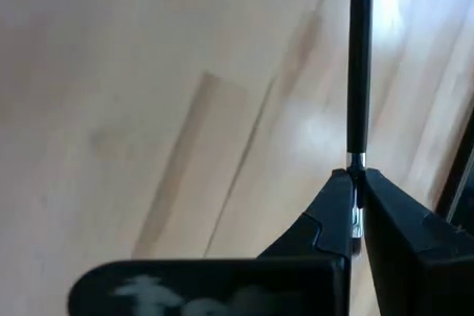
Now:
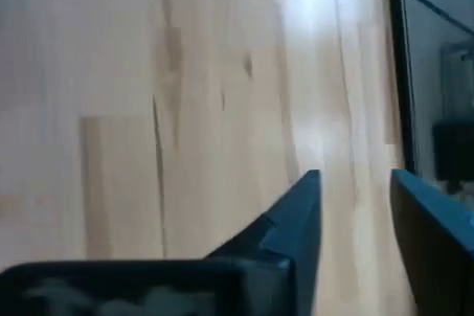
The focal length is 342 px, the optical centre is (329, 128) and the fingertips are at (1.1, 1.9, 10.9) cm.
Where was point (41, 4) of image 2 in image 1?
out of view
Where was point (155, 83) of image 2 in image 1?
[279, 64]
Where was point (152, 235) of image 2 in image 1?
[205, 228]
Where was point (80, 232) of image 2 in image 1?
[144, 209]
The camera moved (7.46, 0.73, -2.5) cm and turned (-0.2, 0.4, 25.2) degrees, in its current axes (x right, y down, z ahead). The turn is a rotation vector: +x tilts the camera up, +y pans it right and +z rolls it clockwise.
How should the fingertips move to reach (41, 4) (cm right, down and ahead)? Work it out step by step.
Same point in image 1: out of view, so can't triangulate
Depth by eye ≈ 19.0 cm
Right of the camera ≈ -16.2 cm
Down from the camera ≈ -7.0 cm
From the fingertips = (right, down, depth) - fingertips = (-16.2, -7.0, 19.0) - (1.1, 1.9, 10.9) = (-17.3, -8.9, 8.1) cm
Would the fingertips close on that exact spot? no
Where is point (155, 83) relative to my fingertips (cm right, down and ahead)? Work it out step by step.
Same point in image 1: (279, 64)
Lens distortion: small
Corrected for the turn = (279, 64) rotated by (0.2, -0.4, -25.2) degrees = (254, 91)
Disparity in x = 254 - 155 = 99 px
Pixels from centre = 254 - 329 = -75 px
Depth = (focal length * move right - pixels from centre * move ahead) / disparity = (342 * 7.46 - (-75) * (-2.5)) / 99 = (2551.32 - 187.5) / 99 = 2363.82 / 99 = 23.9 cm
Right of the camera = (x - centre x) * depth / focal length = (155 - 329) * 23.9 / 342 = -12.2 cm
Down from the camera = (y - centre y) * depth / focal length = (83 - 128) * 23.9 / 342 = -3.1 cm
From the fingertips = (right, down, depth) - fingertips = (-12.2, -3.1, 23.9) - (1.1, 1.9, 10.9) = (-13.3, -5.0, 13.0) cm
Would the fingertips close on that exact spot? no
